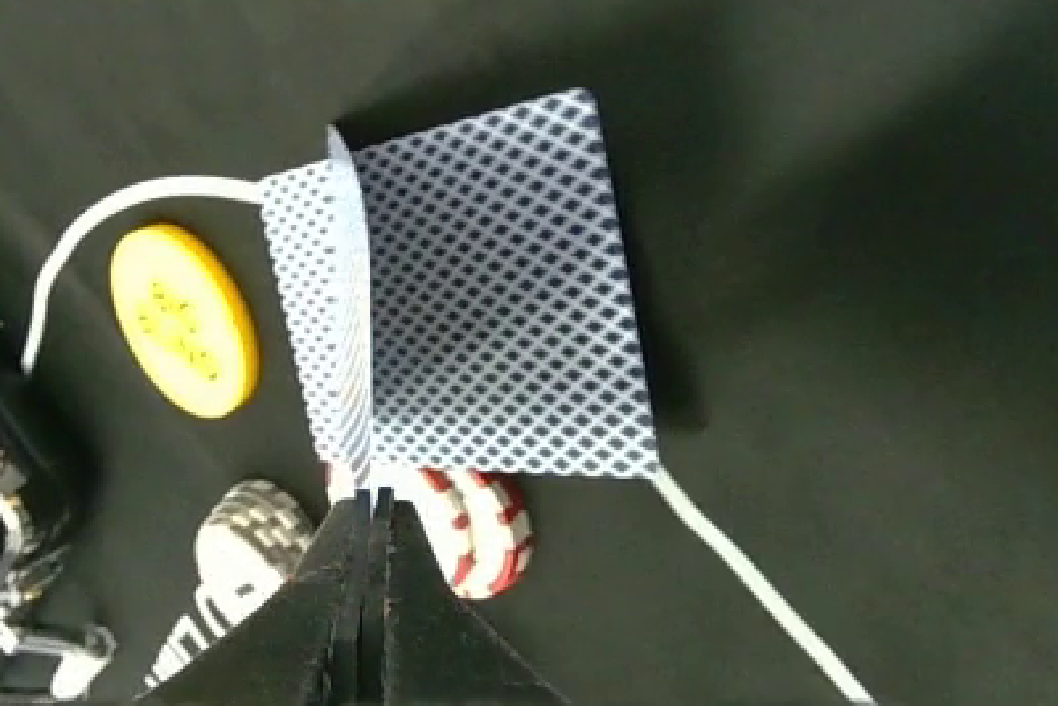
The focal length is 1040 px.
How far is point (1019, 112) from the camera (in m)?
0.119
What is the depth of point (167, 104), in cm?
22.9
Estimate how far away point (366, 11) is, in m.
0.179
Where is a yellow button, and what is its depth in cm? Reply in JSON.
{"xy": [186, 323], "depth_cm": 25.2}
